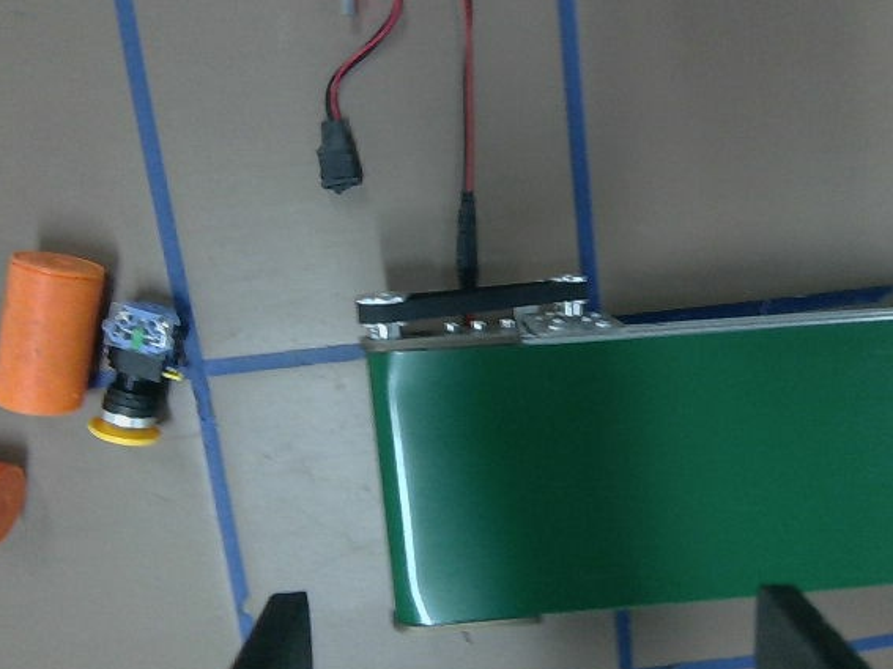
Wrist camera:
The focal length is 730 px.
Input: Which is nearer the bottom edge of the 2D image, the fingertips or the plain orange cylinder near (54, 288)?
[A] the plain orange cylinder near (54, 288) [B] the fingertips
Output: [B] the fingertips
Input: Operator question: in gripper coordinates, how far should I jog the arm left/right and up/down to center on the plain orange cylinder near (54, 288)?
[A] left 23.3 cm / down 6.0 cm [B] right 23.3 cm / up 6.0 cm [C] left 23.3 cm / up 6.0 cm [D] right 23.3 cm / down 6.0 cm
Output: [C] left 23.3 cm / up 6.0 cm
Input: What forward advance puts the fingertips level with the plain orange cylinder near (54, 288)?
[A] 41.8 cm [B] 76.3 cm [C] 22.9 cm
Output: [C] 22.9 cm
